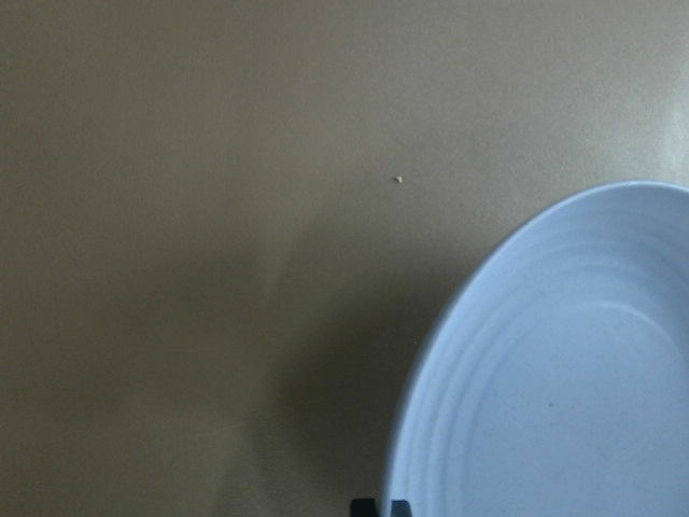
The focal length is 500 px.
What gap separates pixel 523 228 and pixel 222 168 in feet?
0.336

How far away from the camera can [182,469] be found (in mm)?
171

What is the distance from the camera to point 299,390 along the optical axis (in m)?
0.186

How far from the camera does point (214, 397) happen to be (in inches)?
6.86

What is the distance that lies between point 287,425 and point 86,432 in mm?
67

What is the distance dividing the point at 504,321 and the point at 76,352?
13.9 centimetres

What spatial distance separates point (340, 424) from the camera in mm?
192

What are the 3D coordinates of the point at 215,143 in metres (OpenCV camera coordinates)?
(-0.044, -0.040, 0.172)

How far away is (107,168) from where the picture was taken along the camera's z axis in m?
0.159

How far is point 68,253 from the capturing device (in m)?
0.156

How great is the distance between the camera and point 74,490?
0.159 m

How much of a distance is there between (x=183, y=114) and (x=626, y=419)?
196 millimetres

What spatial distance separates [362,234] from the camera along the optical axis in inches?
7.60

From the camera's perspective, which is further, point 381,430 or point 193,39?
point 381,430

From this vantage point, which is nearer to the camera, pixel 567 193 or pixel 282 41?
pixel 282 41

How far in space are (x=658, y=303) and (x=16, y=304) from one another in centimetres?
22.4

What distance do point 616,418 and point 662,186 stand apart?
87 mm

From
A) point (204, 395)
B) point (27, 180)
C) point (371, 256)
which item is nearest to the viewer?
point (27, 180)

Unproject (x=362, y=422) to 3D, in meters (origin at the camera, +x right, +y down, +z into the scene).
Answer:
(0.007, 0.063, 0.195)

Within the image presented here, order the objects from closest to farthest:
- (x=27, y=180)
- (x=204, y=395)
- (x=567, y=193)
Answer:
(x=27, y=180) → (x=204, y=395) → (x=567, y=193)

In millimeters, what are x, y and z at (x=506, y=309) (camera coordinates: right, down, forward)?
(54, 16, 167)

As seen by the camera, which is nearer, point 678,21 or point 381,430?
point 381,430

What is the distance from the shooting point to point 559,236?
168 millimetres
